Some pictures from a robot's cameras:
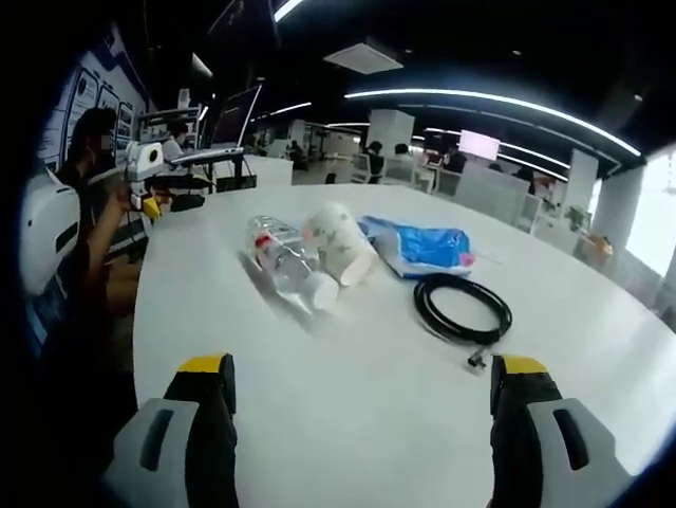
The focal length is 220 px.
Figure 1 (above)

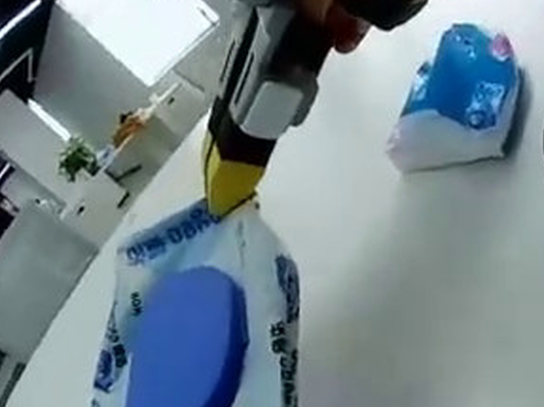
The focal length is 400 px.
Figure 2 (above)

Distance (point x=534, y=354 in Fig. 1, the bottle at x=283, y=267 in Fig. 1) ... 31.4 cm
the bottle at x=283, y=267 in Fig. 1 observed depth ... 22.1 cm
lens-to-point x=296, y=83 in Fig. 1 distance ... 389.3 cm
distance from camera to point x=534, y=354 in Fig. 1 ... 19.2 cm
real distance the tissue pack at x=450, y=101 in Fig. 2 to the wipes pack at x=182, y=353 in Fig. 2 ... 25.2 cm
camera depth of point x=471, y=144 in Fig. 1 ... 288.5 cm
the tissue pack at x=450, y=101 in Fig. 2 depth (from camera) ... 27.8 cm
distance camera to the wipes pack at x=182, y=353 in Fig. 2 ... 17.4 cm
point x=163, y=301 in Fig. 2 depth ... 21.3 cm
